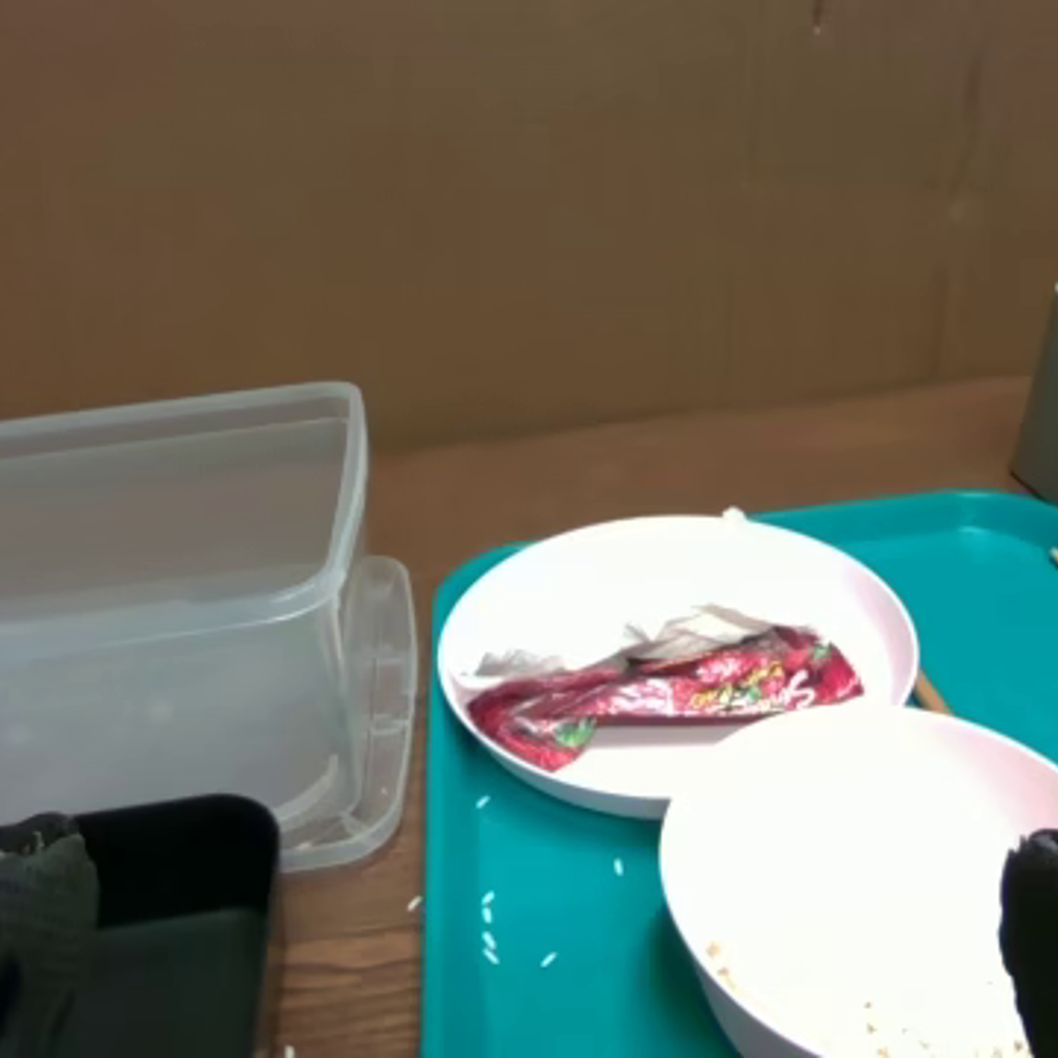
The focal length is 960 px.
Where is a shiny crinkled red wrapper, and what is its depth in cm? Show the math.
Pixel: (780, 671)
Endpoints: (488, 734), (848, 661)
Size in pixels = sqrt((848 - 488)^2 + (734 - 661)^2) = 367 px
Actual size ≈ 13.5 cm
Depth = focal length * actual size / size in pixels = 960 * 13.5 / 367 = 35.3 cm
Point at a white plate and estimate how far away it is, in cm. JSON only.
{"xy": [580, 583], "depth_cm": 44.1}
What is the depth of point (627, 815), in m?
0.318
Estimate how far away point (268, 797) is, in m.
0.315
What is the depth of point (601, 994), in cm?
26.7
